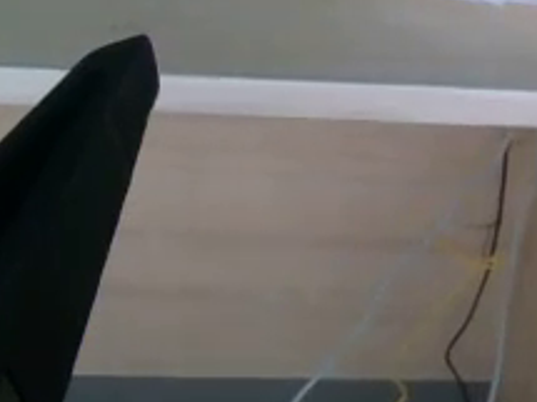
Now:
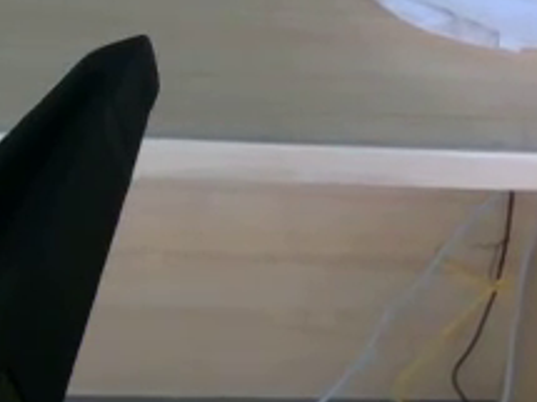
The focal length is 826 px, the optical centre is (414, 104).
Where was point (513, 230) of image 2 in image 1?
[505, 203]
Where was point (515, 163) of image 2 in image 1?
[500, 100]
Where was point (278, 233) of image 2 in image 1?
[276, 212]
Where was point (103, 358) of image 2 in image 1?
[105, 339]
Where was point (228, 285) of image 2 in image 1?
[228, 264]
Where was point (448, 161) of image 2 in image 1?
[435, 98]
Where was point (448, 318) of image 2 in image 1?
[442, 297]
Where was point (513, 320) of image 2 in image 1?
[505, 299]
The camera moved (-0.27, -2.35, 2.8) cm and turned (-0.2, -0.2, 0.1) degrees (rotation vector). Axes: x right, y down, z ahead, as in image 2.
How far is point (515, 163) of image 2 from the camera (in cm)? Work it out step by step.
Match in image 1: (500, 100)
Lens distortion: small
Without the rotation = (500, 100) rotated by (0.2, 0.2, -0.1) degrees = (503, 97)
Disparity in y = 97 - 163 = -66 px
Pixels from centre = 97 - 104 = -7 px
Depth = (focal length · move down - pixels from centre · move ahead) / disparity = (826 · (-2.35) - (-7) · 2.8) / (-66) = (-1941.1 - (-19.6)) / (-66) = -1921.5 / (-66) = 29.1 cm
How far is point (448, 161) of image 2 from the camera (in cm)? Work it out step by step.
Match in image 1: (435, 98)
Lens distortion: small
Without the rotation = (435, 98) rotated by (0.2, 0.2, -0.1) degrees = (438, 95)
Disparity in y = 95 - 161 = -66 px
Pixels from centre = 95 - 104 = -9 px
Depth = (focal length · move down - pixels from centre · move ahead) / disparity = (826 · (-2.35) - (-9) · 2.8) / (-66) = (-1941.1 - (-25.2)) / (-66) = -1915.9 / (-66) = 29.0 cm
